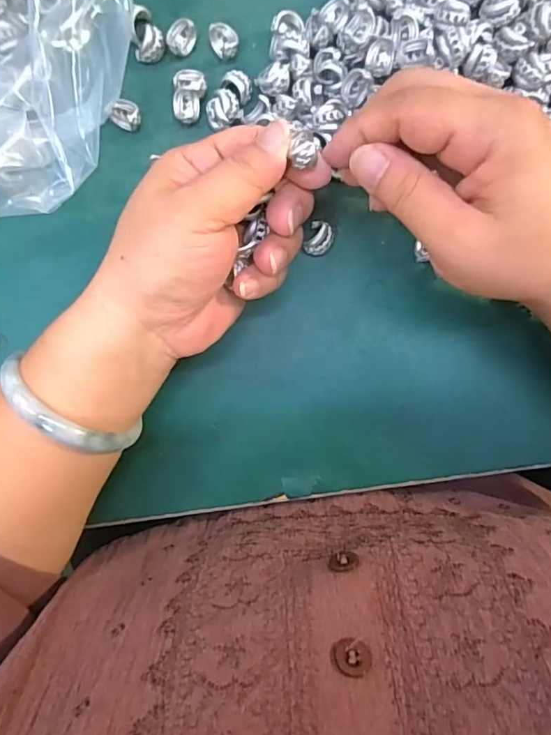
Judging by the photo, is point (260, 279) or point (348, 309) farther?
point (348, 309)

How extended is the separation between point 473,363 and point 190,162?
0.176 metres

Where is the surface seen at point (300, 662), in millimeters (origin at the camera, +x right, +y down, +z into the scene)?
(9, 103, 176)

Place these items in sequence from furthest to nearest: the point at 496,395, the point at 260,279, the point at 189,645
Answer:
the point at 496,395, the point at 260,279, the point at 189,645

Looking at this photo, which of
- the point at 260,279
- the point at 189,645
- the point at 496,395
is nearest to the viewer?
the point at 189,645

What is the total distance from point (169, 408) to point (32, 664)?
12.9cm

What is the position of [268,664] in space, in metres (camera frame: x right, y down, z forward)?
(-0.002, 0.103, 0.174)

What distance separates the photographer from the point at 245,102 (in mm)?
279

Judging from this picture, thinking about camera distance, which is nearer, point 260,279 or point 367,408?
point 260,279

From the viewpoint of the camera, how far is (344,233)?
27.8cm

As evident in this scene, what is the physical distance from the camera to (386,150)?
0.197 m

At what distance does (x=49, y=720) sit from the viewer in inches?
6.87

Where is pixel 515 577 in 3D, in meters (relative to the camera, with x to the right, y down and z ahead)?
(0.092, 0.080, 0.193)

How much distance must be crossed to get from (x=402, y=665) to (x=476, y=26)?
289 millimetres

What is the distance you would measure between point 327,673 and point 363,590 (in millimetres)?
34

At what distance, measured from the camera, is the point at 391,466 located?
0.274 m

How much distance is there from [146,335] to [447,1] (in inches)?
8.93

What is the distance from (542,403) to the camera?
0.272 m

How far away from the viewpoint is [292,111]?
0.267 m

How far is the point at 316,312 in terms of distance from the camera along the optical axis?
0.278 meters

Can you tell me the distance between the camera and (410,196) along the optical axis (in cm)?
19.6

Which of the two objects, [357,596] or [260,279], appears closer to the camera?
[357,596]

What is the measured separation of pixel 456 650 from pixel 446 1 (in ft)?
0.975
